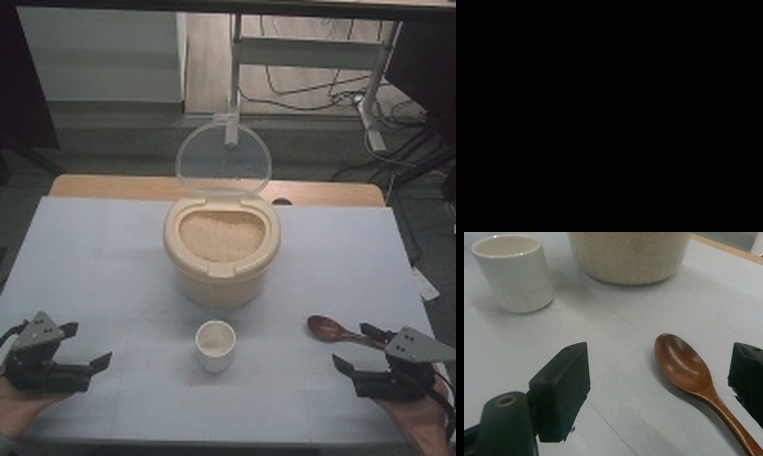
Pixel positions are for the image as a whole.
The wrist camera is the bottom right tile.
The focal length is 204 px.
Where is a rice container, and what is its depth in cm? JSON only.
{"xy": [628, 254], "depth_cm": 23.8}
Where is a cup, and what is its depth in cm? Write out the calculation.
Location: (515, 271)
Edge pixels: (489, 285), (544, 257)
Apparent size = sqrt((544 - 489)**2 + (285 - 257)**2) = 62 px
Actual size ~ 6.2 cm
Distance from the camera = focal length * actual size / apparent size = 204 * 6.2 / 62 = 20.4 cm
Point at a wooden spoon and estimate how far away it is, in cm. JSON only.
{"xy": [686, 367], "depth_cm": 17.8}
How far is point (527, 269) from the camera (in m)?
0.20
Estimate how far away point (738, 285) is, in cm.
31.5
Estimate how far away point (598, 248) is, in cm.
23.9
